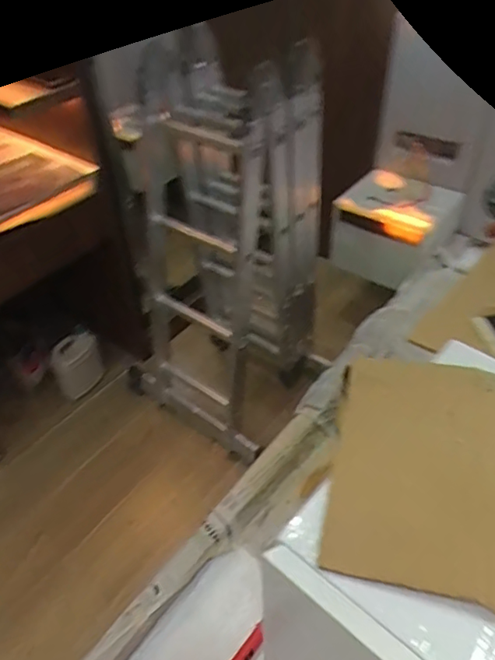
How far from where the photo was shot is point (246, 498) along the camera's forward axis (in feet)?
3.91

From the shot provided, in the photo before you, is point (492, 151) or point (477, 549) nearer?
point (477, 549)

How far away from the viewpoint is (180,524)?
1523 millimetres

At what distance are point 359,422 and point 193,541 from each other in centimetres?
72.2

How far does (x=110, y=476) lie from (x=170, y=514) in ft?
0.89

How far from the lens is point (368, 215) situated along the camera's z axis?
1.94m

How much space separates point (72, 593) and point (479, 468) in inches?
50.01

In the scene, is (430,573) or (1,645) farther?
(1,645)

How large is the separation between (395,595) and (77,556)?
1.27 meters

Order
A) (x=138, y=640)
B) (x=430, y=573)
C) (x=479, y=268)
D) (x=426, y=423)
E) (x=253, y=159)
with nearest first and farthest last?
1. (x=430, y=573)
2. (x=426, y=423)
3. (x=479, y=268)
4. (x=138, y=640)
5. (x=253, y=159)

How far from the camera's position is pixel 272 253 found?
4.981 ft

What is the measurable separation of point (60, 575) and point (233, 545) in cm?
59.7

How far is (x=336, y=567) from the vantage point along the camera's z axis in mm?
436

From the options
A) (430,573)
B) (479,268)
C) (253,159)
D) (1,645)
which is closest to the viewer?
(430,573)

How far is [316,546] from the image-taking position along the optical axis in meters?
0.45

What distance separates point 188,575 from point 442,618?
2.491 feet

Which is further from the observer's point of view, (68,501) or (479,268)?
(68,501)

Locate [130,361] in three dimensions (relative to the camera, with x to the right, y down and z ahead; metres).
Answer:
(-0.428, 0.115, 1.946)

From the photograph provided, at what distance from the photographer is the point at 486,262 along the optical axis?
0.79 meters

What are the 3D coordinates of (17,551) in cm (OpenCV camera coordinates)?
(-65.2, 62.7, 151.3)

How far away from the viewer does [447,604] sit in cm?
41.1

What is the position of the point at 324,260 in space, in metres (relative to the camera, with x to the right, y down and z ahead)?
(0.306, -0.278, 2.121)

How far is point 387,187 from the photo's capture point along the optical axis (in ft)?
6.35
